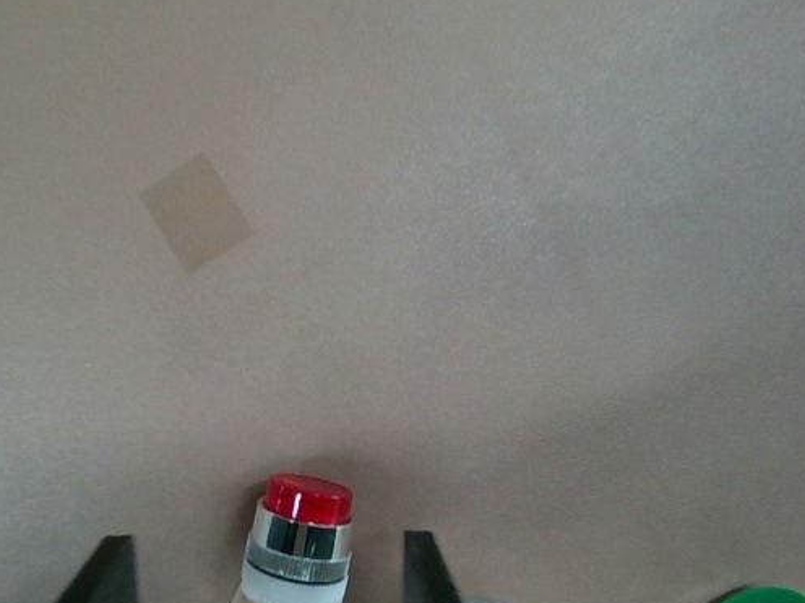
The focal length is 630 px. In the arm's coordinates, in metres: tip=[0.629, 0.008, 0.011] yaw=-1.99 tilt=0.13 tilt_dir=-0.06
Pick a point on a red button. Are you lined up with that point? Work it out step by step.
Red button: pixel (291, 592)
Where the gripper would land: (270, 560)
Error right in the image ≈ 0.006 m
Error up in the image ≈ -0.005 m
Image right, in the arm's axes = (cos(yaw), sin(yaw)) = (cos(-1.99), sin(-1.99)) = (-0.407, -0.913)
Image up, in the arm's axes = (-sin(yaw), cos(yaw)) = (0.913, -0.407)
Move = error right * image right + error up * image up = 0.006 * (-0.407, -0.913) + (-0.005) * (0.913, -0.407) = (-0.007, -0.003) m
Target = tip + move = (0.629, 0.008) + (-0.007, -0.003) = (0.622, 0.005) m
Distance to move = sqrt((-0.007)^2 + (-0.003)^2) = 0.008 m
Lined up (within 0.02 m)? 0.008 < 0.02, so yes
